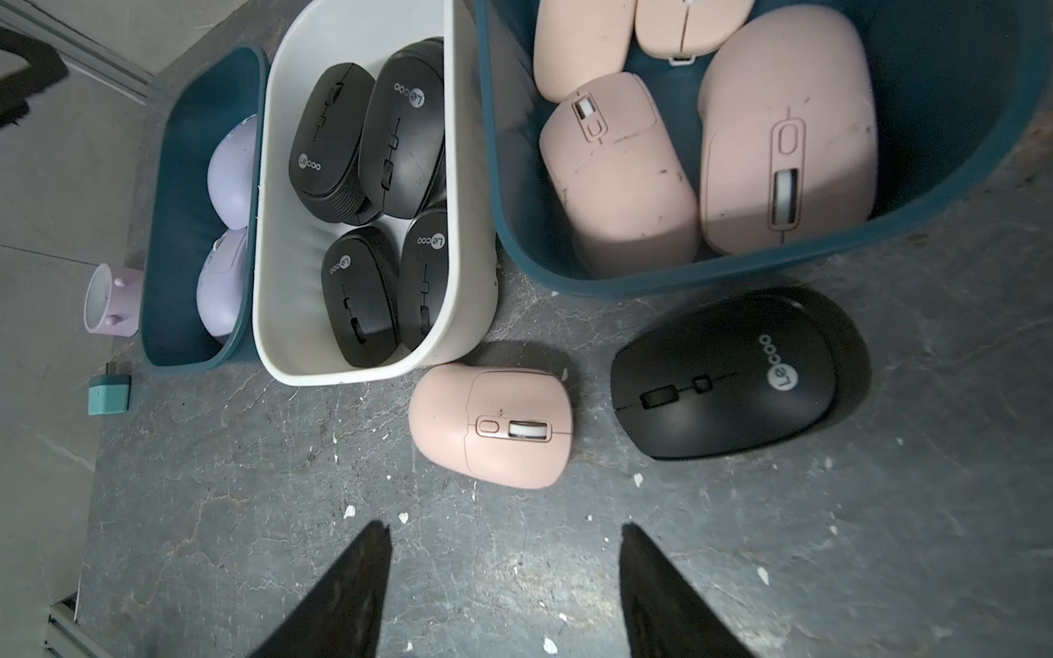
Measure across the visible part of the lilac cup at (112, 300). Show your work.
Actual span ~ 8.0 cm
Opposite edges: (109, 335), (116, 267)
Apparent span = sqrt((116 - 109)**2 + (335 - 267)**2) = 68 px
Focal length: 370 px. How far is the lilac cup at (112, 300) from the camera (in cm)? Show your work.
Depth = focal length * actual span / apparent span = 370 * 8.0 / 68 = 43.5 cm
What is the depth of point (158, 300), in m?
0.330
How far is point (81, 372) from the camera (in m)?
0.533
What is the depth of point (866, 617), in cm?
14.4
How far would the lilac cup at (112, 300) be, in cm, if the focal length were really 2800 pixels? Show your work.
Depth = focal length * actual span / apparent span = 2800 * 8.0 / 68 = 329.4 cm
